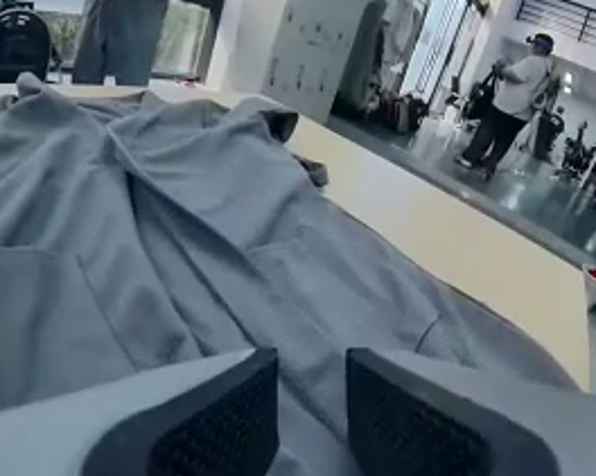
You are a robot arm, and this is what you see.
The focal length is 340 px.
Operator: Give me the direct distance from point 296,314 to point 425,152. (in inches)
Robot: Straight line: 130.3 in.
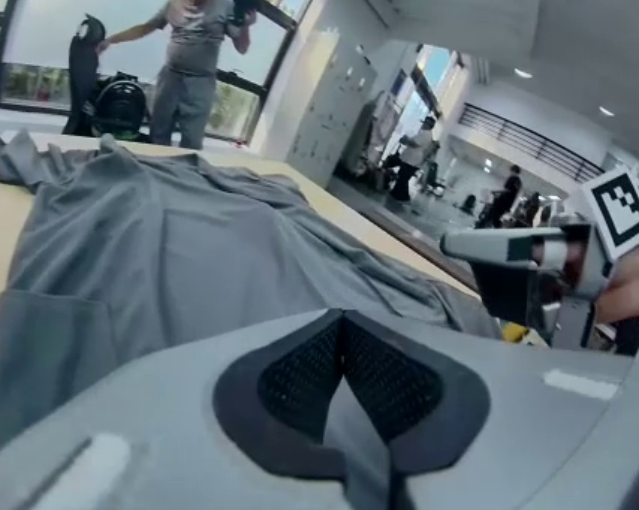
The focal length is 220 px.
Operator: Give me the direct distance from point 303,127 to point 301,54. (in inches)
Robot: Straight line: 31.7 in.
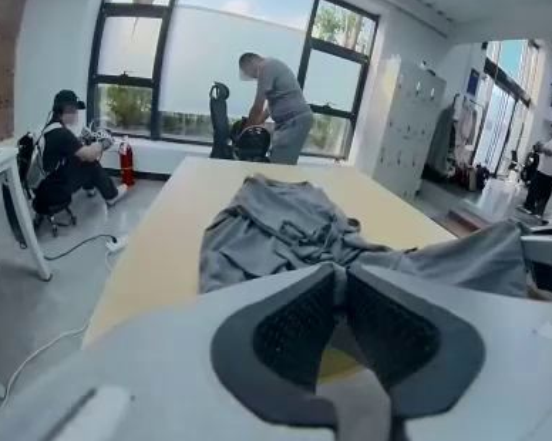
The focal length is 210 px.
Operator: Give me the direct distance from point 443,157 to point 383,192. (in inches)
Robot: Straight line: 101.8 in.
